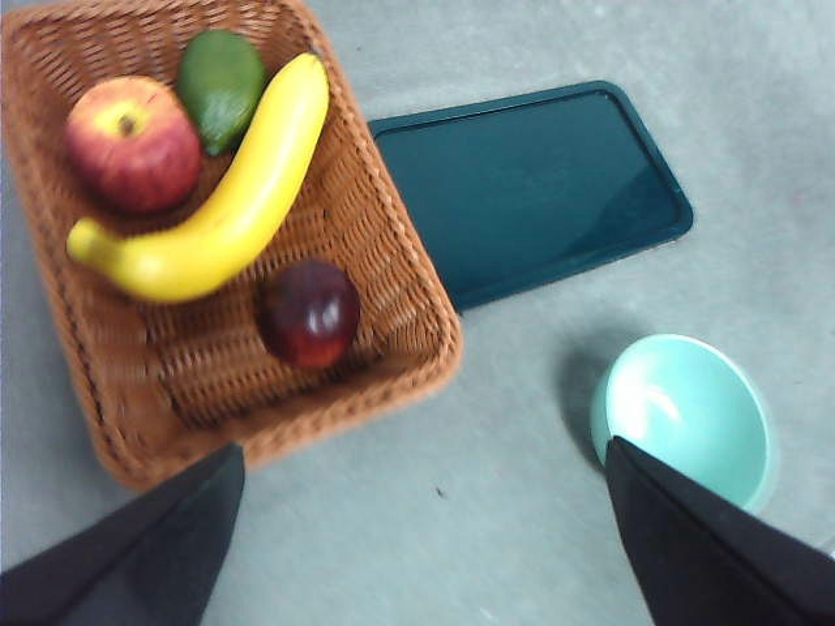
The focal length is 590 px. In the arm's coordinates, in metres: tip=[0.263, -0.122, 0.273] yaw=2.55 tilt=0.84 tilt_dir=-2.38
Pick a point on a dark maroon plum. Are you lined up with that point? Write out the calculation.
Dark maroon plum: at (308, 313)
Where the gripper would land if lowered straight down: (325, 553)
Offset right in the picture: about -0.025 m
Offset up in the picture: about 0.113 m
Picture right, in the arm's axes = (cos(yaw), sin(yaw)) = (cos(2.55), sin(2.55)) = (-0.830, 0.558)
Picture up, in the arm's axes = (-sin(yaw), cos(yaw)) = (-0.558, -0.830)
Move = offset right * picture right + offset up * picture up = -0.025 * (-0.830, 0.558) + 0.113 * (-0.558, -0.830) = (-0.042, -0.108) m
Target = tip + move = (0.263, -0.122) + (-0.042, -0.108) = (0.221, -0.230) m
Distance to move = sqrt((-0.042)^2 + (-0.108)^2) = 0.116 m
Lined up (within 0.02 m)? 0.116 >= 0.02, so no
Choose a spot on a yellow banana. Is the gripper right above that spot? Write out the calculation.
Yellow banana: at (222, 215)
Where the gripper would land if lowered straight down: (325, 553)
Offset right in the picture: about -0.078 m
Offset up in the picture: about 0.174 m
Picture right, in the arm's axes = (cos(yaw), sin(yaw)) = (cos(2.55), sin(2.55)) = (-0.830, 0.558)
Picture up, in the arm's axes = (-sin(yaw), cos(yaw)) = (-0.558, -0.830)
Move = offset right * picture right + offset up * picture up = -0.078 * (-0.830, 0.558) + 0.174 * (-0.558, -0.830) = (-0.032, -0.188) m
Target = tip + move = (0.263, -0.122) + (-0.032, -0.188) = (0.231, -0.310) m
Distance to move = sqrt((-0.032)^2 + (-0.188)^2) = 0.191 m
Lined up (within 0.02 m)? 0.191 >= 0.02, so no
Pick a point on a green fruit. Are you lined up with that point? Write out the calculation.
Green fruit: at (221, 82)
Where the gripper would land if lowered straight down: (325, 553)
Offset right in the picture: about -0.089 m
Offset up in the picture: about 0.257 m
Picture right, in the arm's axes = (cos(yaw), sin(yaw)) = (cos(2.55), sin(2.55)) = (-0.830, 0.558)
Picture up, in the arm's axes = (-sin(yaw), cos(yaw)) = (-0.558, -0.830)
Move = offset right * picture right + offset up * picture up = -0.089 * (-0.830, 0.558) + 0.257 * (-0.558, -0.830) = (-0.070, -0.263) m
Target = tip + move = (0.263, -0.122) + (-0.070, -0.263) = (0.193, -0.385) m
Distance to move = sqrt((-0.070)^2 + (-0.263)^2) = 0.272 m
Lined up (within 0.02 m)? 0.272 >= 0.02, so no
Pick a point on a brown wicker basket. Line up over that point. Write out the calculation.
Brown wicker basket: at (418, 295)
Where the gripper would land if lowered straight down: (325, 553)
Offset right in the picture: about 0.039 m
Offset up in the picture: about 0.141 m
Picture right, in the arm's axes = (cos(yaw), sin(yaw)) = (cos(2.55), sin(2.55)) = (-0.830, 0.558)
Picture up, in the arm's axes = (-sin(yaw), cos(yaw)) = (-0.558, -0.830)
Move = offset right * picture right + offset up * picture up = 0.039 * (-0.830, 0.558) + 0.141 * (-0.558, -0.830) = (-0.111, -0.095) m
Target = tip + move = (0.263, -0.122) + (-0.111, -0.095) = (0.152, -0.217) m
Distance to move = sqrt((-0.111)^2 + (-0.095)^2) = 0.146 m
Lined up already (within 0.02 m)? 0.146 >= 0.02, so no
